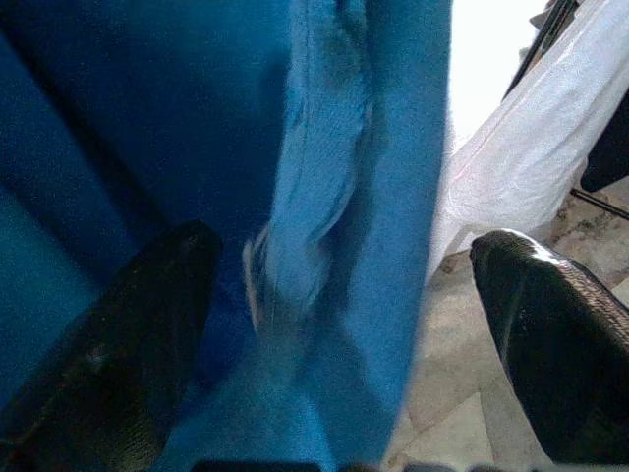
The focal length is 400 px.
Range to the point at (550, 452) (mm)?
Approximately 73 mm.
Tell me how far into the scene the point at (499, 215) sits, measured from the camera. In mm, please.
Approximately 561 mm.
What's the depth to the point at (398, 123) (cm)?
Approximately 8.9 cm.
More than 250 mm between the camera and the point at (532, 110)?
Yes.
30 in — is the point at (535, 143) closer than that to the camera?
Yes.
